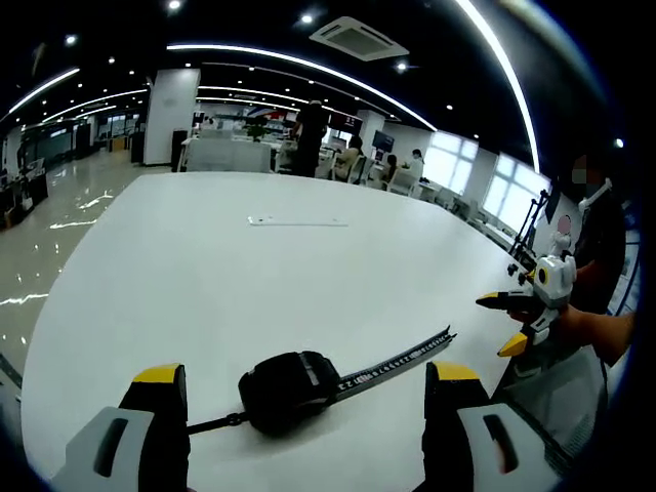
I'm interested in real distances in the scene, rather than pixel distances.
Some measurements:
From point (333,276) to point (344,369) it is 18.7 cm.
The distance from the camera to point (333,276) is 39.4 cm.
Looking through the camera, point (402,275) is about 45.3 cm away.
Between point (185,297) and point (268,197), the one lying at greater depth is point (268,197).
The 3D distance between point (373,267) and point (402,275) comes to 6.9 cm.
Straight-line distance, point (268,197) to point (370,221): 34.4 cm.
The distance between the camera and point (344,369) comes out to 23.8 cm.
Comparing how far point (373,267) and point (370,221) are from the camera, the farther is point (370,221).
